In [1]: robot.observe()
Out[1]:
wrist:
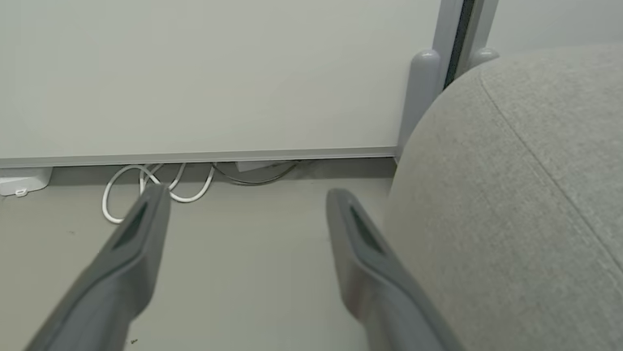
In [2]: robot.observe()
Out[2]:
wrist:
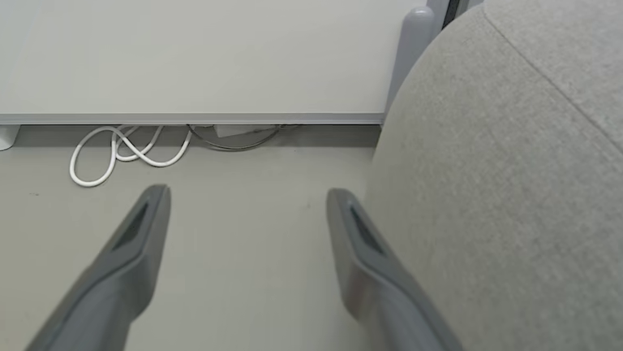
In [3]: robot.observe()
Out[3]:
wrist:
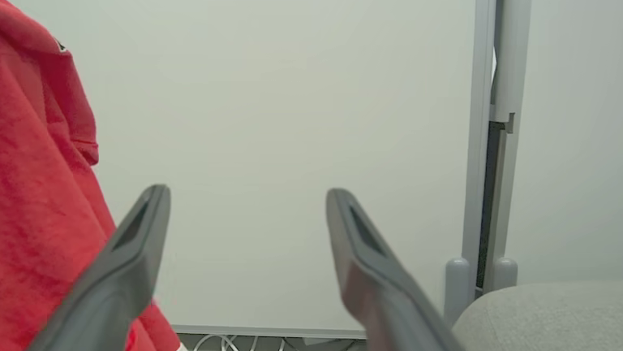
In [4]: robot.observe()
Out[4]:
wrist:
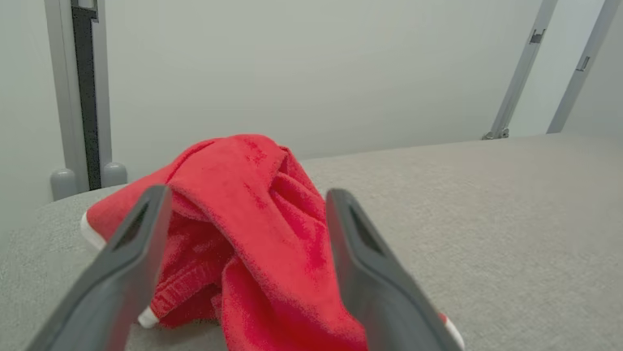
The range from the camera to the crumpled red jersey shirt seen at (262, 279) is 15.1 centimeters.
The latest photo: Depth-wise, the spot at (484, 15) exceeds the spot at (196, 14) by 38.5 centimeters.
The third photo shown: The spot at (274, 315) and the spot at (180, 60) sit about 53.4 centimeters from each other.
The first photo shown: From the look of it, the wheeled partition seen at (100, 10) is 50.9 centimeters from the camera.
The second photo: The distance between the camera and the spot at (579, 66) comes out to 19.0 centimeters.
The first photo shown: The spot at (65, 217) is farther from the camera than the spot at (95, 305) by 57.4 centimeters.
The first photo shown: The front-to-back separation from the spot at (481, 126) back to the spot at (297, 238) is 35.7 centimeters.
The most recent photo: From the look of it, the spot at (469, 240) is 36.0 centimeters from the camera.
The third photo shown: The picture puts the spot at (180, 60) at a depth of 67.3 centimeters.
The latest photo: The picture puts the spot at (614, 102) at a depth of 84.1 centimeters.
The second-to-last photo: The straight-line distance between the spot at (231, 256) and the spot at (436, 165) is 41.8 centimeters.
